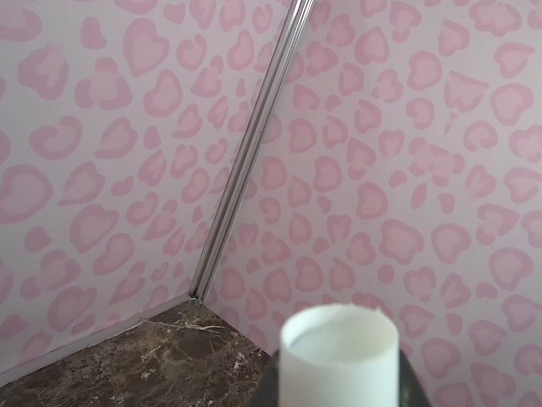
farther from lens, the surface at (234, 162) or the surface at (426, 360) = surface at (234, 162)
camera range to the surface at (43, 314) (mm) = 619
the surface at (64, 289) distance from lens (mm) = 628
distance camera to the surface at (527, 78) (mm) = 552
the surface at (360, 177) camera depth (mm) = 720
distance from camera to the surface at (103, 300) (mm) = 704
